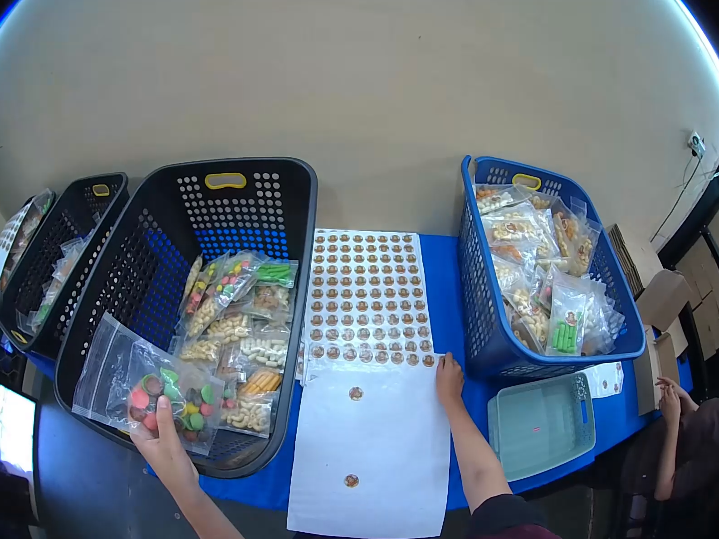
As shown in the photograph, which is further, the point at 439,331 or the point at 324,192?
the point at 324,192

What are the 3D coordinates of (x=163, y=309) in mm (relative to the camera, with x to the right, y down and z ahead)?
(-502, 101, 581)

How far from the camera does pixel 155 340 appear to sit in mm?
534

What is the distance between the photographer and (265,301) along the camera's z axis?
2.138 ft

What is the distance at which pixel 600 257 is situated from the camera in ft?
1.815

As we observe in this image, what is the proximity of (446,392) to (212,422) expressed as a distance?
469mm

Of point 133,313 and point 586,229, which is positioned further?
point 586,229

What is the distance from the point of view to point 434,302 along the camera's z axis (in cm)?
74.9

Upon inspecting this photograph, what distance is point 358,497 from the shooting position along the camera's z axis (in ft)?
1.469

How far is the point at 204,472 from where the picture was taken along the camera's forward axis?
21.3 centimetres

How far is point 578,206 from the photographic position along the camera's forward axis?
0.639 meters

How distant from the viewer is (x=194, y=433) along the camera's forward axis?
0.220 meters

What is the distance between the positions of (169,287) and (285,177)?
16.85 inches

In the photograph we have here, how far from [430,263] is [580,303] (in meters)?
0.469

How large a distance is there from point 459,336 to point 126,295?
81.8 centimetres

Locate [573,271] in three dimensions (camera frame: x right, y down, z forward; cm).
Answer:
(62.0, 0.3, 62.9)

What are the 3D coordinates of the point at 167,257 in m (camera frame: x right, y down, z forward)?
(-0.497, -0.034, 0.598)

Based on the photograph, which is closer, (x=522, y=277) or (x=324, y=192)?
(x=522, y=277)

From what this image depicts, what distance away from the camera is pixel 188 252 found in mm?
668

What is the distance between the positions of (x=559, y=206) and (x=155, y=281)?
1157 mm

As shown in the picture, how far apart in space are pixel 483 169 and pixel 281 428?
0.742 meters
